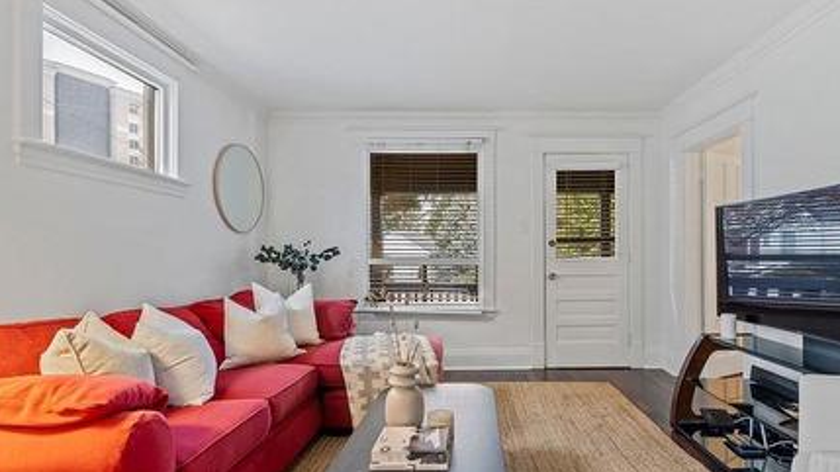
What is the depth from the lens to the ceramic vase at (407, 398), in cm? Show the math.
Opposite edges: (404, 363), (404, 426)
Actual size across the line of sight: about 25.4 cm
Apparent size = 426 - 363 = 63 px
Focal length: about 510 px
Distance = focal length * actual size / apparent size = 510 * 25.4 / 63 = 205.6 cm
